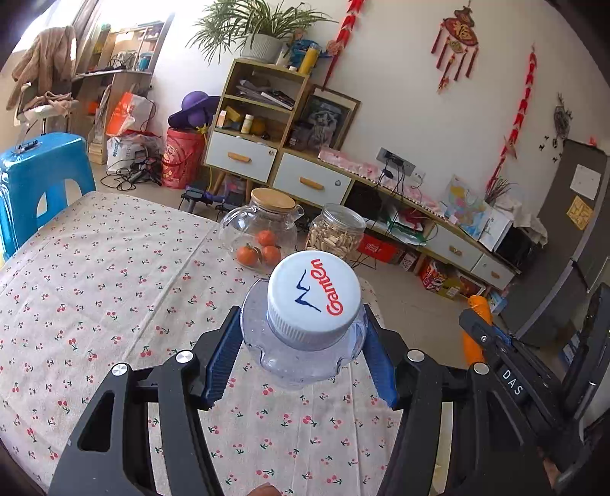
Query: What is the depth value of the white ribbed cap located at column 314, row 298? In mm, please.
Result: Depth: 85 millimetres.
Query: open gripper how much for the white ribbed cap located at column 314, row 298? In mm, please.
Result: Just about 35 millimetres.
